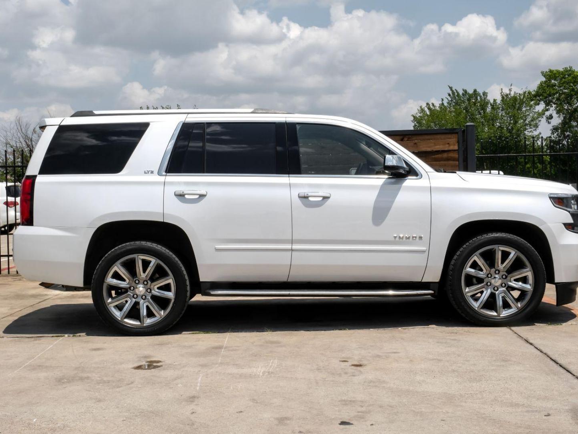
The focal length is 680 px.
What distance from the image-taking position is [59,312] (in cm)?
756

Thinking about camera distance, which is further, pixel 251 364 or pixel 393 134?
pixel 393 134

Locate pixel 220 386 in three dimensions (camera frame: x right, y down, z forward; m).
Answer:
(-0.46, 1.12, 4.53)

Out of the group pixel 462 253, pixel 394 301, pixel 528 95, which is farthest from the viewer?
pixel 528 95

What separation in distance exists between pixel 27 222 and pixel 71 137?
856 mm

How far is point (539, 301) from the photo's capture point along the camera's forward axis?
6.16 m

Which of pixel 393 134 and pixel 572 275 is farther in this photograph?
pixel 393 134

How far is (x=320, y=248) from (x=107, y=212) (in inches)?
74.9

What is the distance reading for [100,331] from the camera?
21.2 ft

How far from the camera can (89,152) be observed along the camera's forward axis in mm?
6221

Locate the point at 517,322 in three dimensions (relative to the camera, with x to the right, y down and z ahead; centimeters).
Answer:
(210, 96, 625)

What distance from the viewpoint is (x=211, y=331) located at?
6366 millimetres

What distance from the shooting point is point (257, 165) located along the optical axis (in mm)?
6192

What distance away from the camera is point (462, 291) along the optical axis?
6.13 m

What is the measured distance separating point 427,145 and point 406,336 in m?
4.66

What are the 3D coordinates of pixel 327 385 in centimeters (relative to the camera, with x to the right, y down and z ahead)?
(26, 111, 452)

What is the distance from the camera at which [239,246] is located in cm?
605

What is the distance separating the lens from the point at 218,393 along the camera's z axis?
14.4 feet

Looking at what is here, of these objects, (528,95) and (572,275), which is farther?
(528,95)

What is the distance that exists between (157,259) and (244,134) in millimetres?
1381

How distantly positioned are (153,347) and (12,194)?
54.2ft

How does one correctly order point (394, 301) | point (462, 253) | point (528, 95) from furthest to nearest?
point (528, 95) > point (394, 301) > point (462, 253)

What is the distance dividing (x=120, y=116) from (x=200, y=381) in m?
2.80
